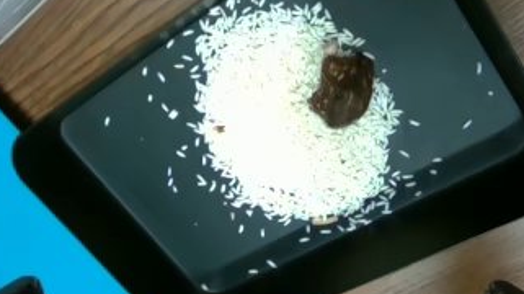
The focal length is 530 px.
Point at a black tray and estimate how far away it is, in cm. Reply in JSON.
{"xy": [157, 232], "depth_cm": 37.2}
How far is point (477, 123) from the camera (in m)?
0.300
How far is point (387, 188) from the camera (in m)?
0.326
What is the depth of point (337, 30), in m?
0.289
